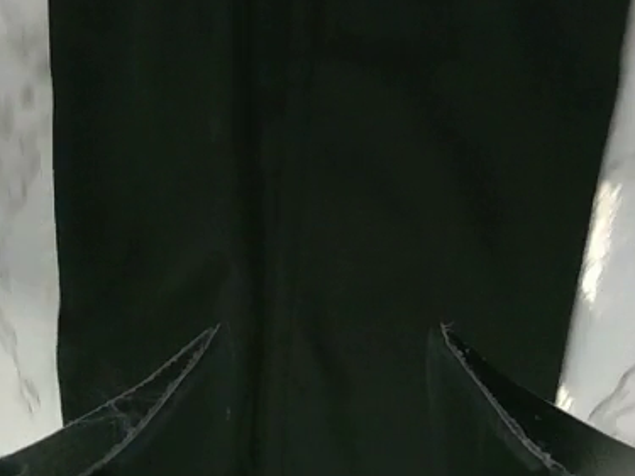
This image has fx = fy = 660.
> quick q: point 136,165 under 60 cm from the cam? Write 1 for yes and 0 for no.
1
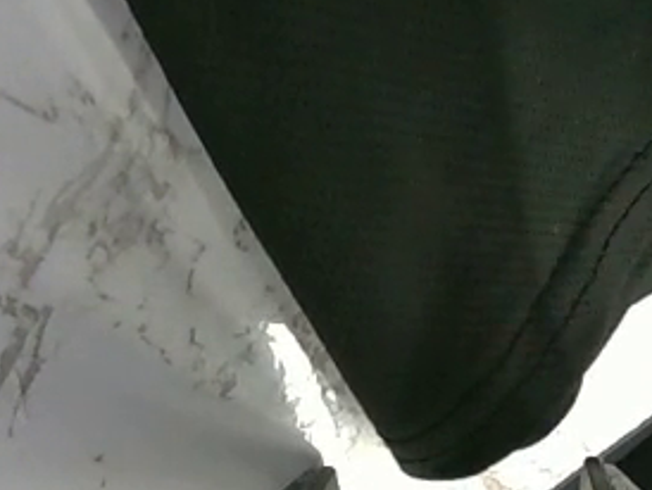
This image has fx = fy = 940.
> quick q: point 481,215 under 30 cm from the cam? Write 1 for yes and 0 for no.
1
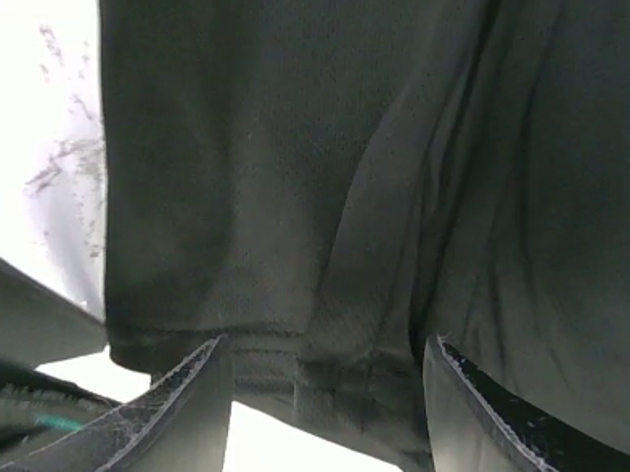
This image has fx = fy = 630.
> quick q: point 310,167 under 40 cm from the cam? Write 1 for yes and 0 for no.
1
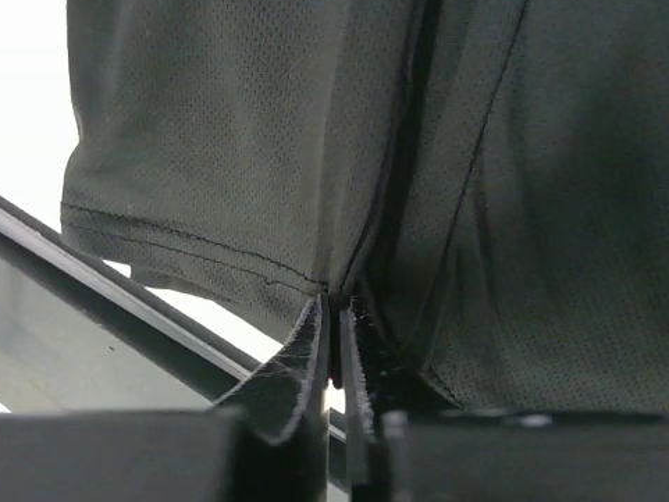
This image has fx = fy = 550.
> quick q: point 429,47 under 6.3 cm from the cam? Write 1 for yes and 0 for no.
0
